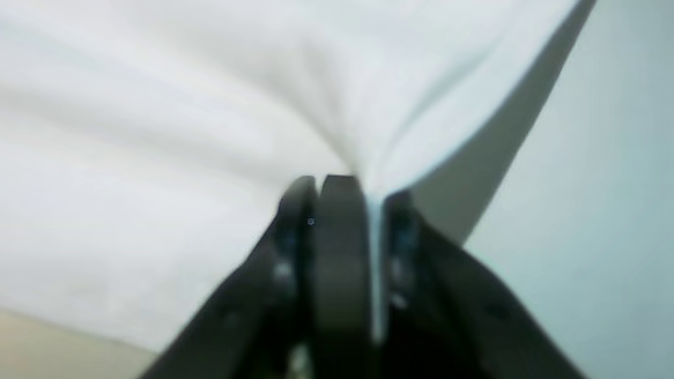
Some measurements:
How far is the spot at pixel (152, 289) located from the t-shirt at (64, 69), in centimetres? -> 6.3 centimetres
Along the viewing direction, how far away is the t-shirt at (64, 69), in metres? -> 0.178 metres
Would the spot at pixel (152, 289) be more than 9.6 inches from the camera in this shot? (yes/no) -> no
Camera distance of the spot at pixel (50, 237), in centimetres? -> 17.4 centimetres
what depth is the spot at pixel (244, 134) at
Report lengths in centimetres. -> 16.8 centimetres
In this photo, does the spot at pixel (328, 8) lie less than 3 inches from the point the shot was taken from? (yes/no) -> no
